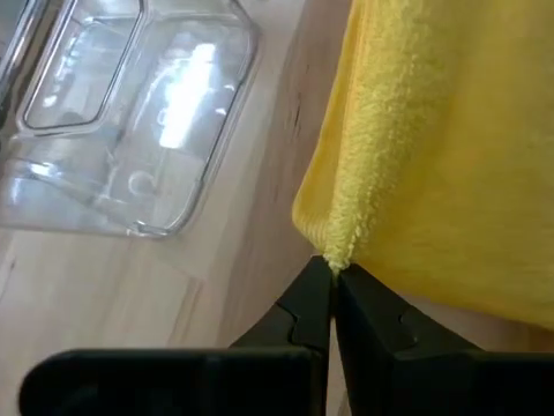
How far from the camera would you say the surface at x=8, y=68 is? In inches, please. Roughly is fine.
13
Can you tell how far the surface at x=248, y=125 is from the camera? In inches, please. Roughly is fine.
8
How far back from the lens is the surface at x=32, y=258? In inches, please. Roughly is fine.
13
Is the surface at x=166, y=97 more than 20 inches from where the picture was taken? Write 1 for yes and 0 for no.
0
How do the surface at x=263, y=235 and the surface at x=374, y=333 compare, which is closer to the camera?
surface at x=374, y=333
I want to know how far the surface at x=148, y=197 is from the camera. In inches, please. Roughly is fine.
10
